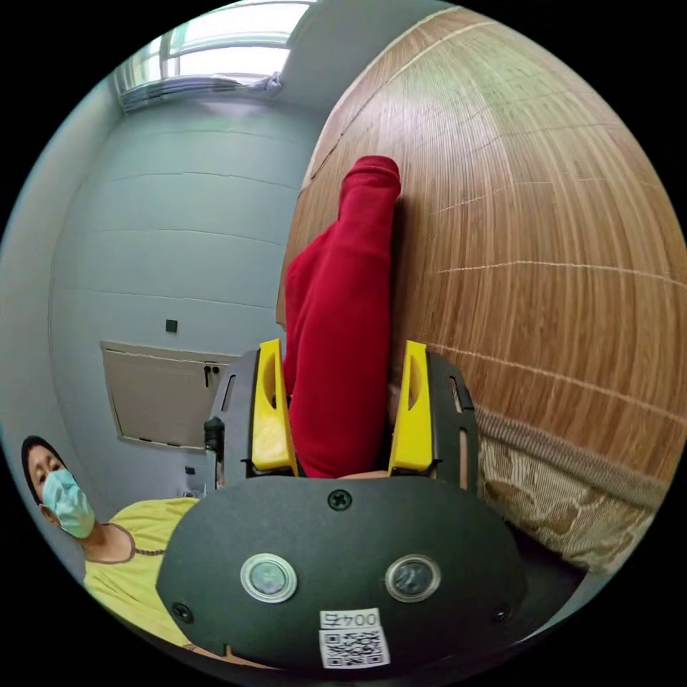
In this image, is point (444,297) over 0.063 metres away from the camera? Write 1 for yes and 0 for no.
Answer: 1
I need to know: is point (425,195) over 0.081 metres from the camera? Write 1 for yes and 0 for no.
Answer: 1
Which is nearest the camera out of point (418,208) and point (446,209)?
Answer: Point (446,209)
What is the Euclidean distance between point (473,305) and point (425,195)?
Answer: 0.132 metres
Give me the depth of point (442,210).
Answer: 0.145 metres
